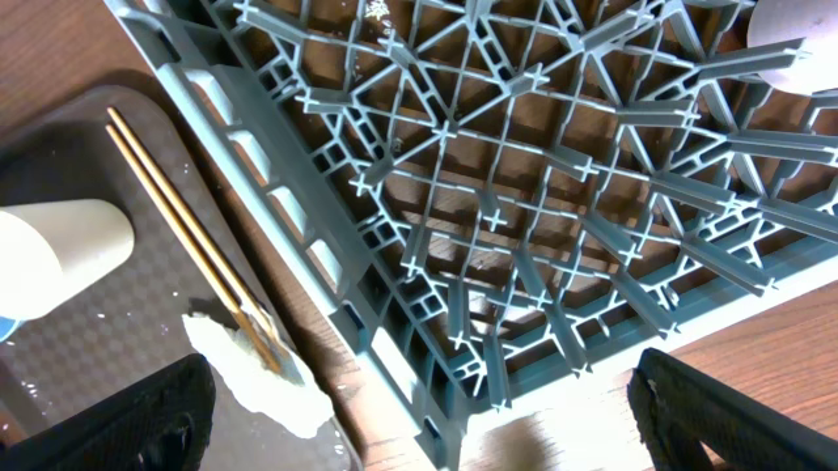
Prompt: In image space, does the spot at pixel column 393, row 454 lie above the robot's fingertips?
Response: no

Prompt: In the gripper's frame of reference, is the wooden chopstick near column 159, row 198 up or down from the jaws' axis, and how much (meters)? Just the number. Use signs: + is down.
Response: 0.043

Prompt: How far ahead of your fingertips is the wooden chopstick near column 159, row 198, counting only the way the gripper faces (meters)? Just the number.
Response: 0.244

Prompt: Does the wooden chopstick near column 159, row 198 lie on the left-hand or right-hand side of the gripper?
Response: left

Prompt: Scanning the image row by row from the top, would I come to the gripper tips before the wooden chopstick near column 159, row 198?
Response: no

